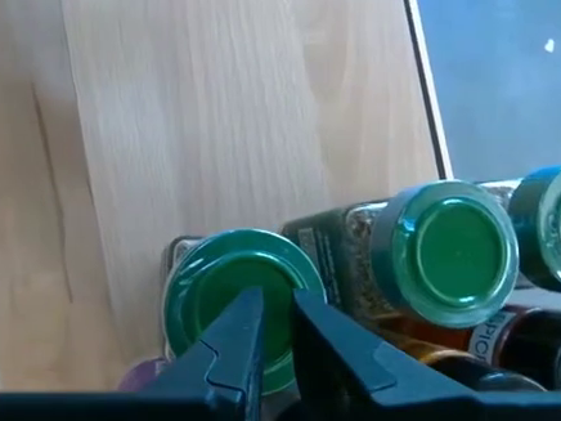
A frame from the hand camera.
In reality, the green lid located at (443, 238) is four centimetres wide.
The distance separating the green-lidded spice jar located at (414, 256) and the green lid located at (443, 238) is roughly one centimetre.
